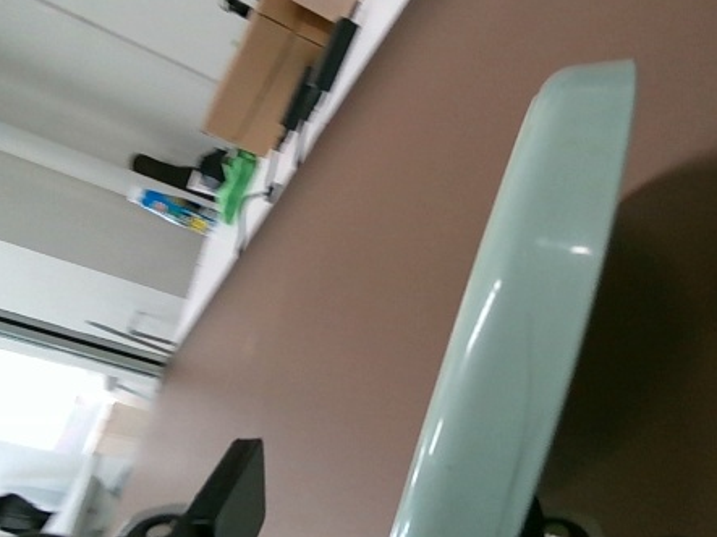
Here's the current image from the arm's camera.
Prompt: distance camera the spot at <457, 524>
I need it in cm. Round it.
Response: Approximately 12 cm

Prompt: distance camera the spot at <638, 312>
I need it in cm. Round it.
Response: Approximately 22 cm

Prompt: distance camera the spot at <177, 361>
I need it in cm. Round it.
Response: Approximately 125 cm

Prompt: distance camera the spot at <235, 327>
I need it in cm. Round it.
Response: Approximately 86 cm

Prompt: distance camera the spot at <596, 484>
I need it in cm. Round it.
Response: Approximately 21 cm

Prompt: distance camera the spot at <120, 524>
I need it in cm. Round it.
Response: Approximately 115 cm

